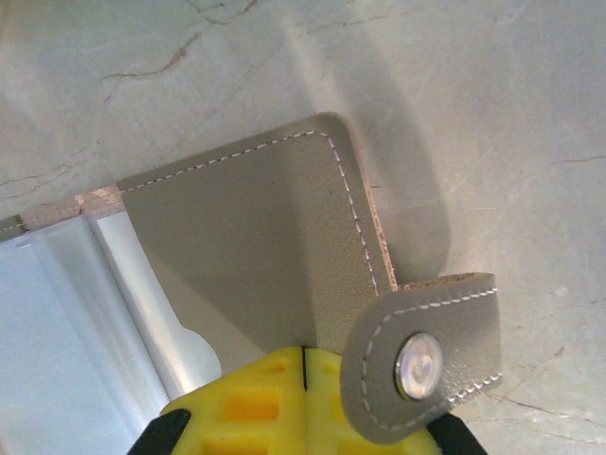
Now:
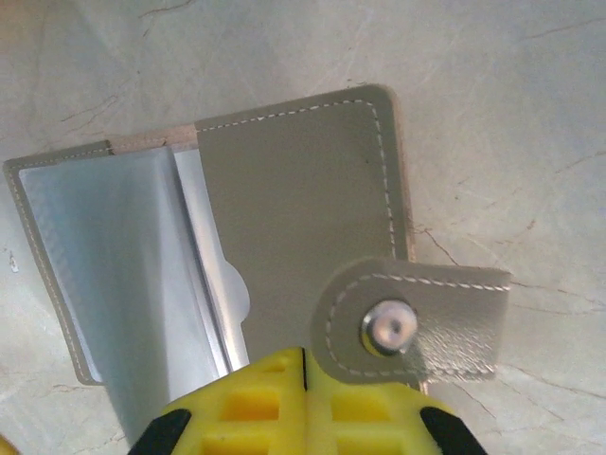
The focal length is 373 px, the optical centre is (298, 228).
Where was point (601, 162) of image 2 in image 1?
out of view
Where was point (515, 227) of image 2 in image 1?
[539, 349]
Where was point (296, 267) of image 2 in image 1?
hidden
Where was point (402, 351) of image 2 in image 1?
moved
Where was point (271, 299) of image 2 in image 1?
hidden
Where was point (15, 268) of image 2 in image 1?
out of view
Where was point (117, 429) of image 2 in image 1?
out of view
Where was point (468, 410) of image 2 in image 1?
out of view
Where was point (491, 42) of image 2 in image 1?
[525, 157]
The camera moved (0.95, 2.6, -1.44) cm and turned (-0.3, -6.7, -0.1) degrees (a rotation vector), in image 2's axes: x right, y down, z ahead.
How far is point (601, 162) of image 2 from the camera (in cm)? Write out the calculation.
In image 1: out of view, so can't triangulate
Depth by eye ≈ 7.8 cm
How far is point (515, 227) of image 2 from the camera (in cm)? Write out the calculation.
In image 1: (539, 349)
Lens distortion: small
Corrected for the turn = (539, 349) rotated by (0.3, 6.7, 0.1) degrees = (605, 358)
Shift in y = 358 - 227 = 131 px
Pixels from centre = 358 - 228 = 130 px
Depth = (focal length * move down - pixels from centre * move ahead) / shift = (373 * 2.6 - 130 * (-1.44)) / 131 = (969.8 - (-187.2)) / 131 = 1157 / 131 = 8.8 cm
